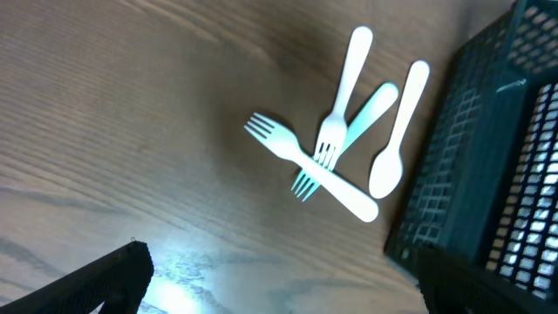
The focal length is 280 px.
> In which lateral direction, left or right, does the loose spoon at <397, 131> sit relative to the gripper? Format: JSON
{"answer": "right"}
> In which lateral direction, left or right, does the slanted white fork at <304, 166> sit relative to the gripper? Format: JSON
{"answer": "right"}
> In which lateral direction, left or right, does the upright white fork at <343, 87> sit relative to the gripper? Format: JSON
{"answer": "right"}
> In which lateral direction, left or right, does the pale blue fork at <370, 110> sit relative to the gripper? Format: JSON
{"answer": "right"}
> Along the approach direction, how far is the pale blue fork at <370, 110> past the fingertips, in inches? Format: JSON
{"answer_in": 8.6}
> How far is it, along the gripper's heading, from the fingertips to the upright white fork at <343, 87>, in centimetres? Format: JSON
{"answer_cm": 22.8}
